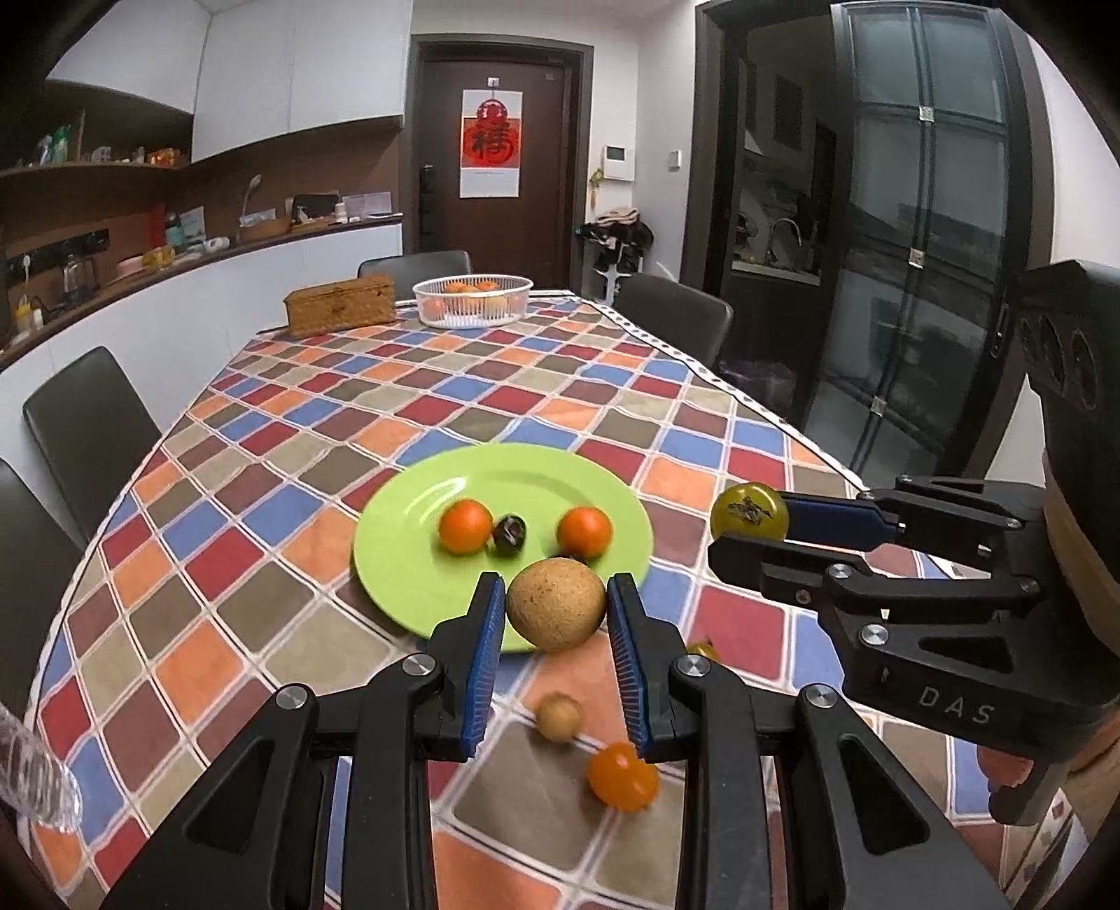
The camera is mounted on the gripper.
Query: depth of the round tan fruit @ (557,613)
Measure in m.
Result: 0.113 m
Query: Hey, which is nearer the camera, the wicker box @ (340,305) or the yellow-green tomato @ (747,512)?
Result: the yellow-green tomato
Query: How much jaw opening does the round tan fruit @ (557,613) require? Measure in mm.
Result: 28 mm
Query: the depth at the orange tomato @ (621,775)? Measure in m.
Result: 0.160 m
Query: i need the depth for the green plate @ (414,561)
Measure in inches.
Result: 11.5 in
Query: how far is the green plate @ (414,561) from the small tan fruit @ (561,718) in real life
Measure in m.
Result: 0.157 m
